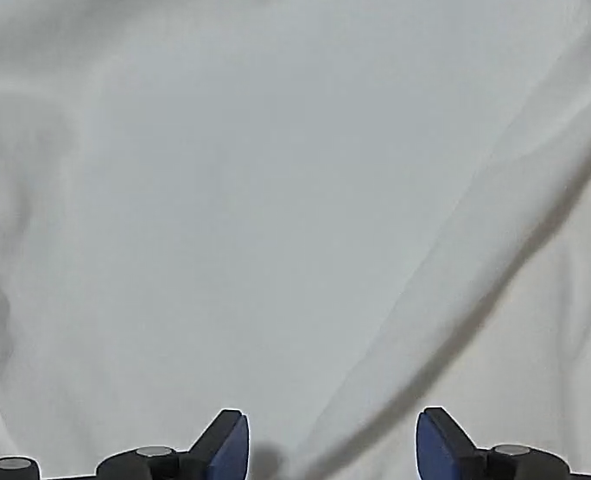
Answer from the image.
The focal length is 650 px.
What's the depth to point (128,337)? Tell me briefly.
It's roughly 9.0 inches from the lens.
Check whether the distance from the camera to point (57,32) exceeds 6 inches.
Yes.
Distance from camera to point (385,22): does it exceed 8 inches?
Yes.
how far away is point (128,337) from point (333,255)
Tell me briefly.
My estimate is 3.2 inches.
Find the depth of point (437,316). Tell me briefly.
Somewhere near 8.2 inches.
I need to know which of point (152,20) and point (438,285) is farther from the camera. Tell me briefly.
Point (152,20) sits farther back.
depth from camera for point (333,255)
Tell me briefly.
It's roughly 9.0 inches from the lens.
